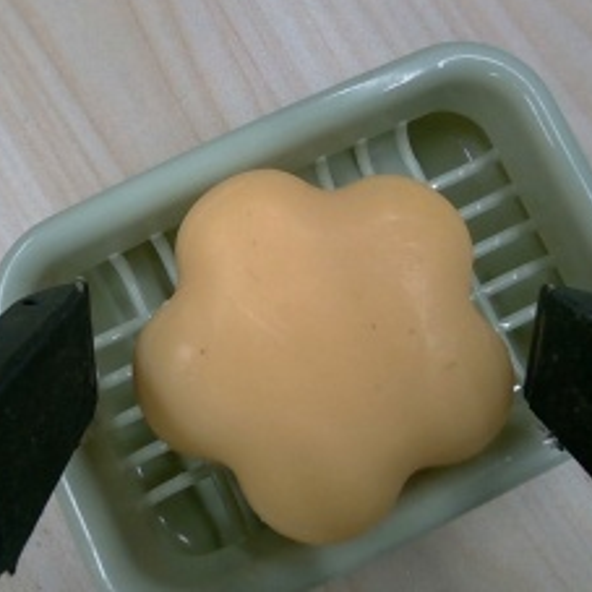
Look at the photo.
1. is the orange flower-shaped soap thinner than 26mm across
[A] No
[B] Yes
A
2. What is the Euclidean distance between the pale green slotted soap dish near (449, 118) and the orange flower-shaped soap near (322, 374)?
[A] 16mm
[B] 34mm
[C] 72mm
C
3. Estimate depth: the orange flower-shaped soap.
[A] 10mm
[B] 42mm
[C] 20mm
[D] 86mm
D
